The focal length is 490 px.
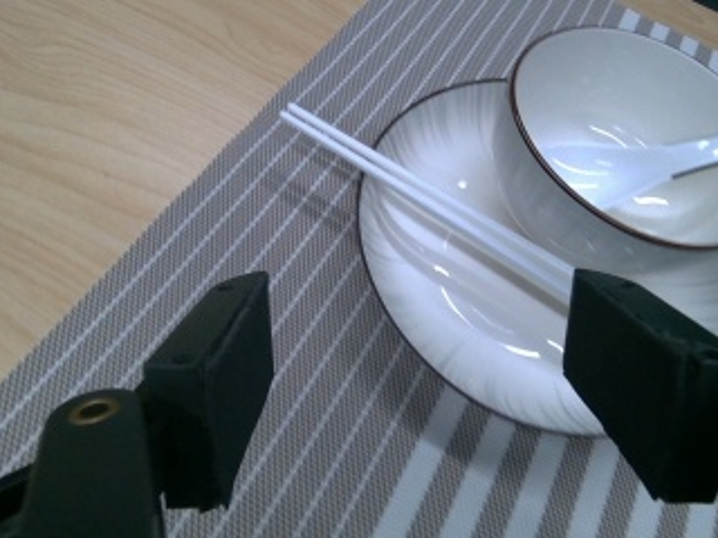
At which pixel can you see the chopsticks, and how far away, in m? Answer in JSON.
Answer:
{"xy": [409, 187], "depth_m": 0.229}

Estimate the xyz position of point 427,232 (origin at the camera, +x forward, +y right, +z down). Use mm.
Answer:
(234, 33, -18)

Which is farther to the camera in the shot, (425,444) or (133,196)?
(133,196)

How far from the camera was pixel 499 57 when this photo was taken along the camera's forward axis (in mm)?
307

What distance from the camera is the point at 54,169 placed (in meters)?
0.236

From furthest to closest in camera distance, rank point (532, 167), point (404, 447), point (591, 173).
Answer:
point (591, 173) → point (404, 447) → point (532, 167)

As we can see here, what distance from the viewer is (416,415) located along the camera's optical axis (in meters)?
0.203

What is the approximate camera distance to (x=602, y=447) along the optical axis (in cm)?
20.5

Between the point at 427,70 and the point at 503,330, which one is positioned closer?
the point at 503,330

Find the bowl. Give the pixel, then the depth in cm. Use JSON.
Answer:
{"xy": [631, 124], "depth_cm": 23.0}

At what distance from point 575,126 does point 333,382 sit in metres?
0.167

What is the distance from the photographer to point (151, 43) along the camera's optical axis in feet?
0.912

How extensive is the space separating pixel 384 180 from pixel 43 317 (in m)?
0.155

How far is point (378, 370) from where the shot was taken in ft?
0.687

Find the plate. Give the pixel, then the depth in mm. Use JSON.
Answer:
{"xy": [465, 326], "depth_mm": 215}

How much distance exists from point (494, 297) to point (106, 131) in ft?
0.683

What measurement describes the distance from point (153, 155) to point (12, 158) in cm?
6.3

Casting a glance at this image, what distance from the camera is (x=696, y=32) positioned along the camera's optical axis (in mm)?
344

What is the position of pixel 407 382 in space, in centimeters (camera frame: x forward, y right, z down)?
(20.9, 2.1, 4.9)

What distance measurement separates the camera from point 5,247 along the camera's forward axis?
21.6 centimetres
